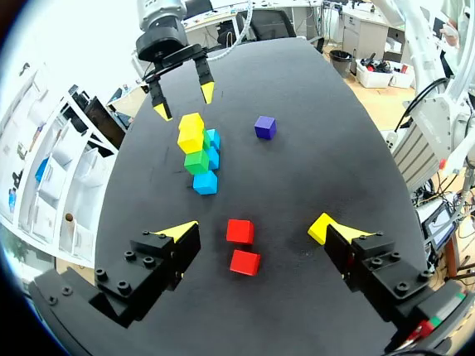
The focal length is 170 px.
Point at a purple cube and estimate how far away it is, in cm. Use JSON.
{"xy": [265, 124], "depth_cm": 31.3}
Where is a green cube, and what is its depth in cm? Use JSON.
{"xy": [197, 161], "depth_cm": 25.2}
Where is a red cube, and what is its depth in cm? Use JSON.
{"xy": [245, 262], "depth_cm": 19.3}
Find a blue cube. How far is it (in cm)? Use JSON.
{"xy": [205, 182], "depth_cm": 26.6}
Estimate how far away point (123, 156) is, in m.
0.38
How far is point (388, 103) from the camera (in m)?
1.41
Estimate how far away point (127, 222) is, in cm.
27.1
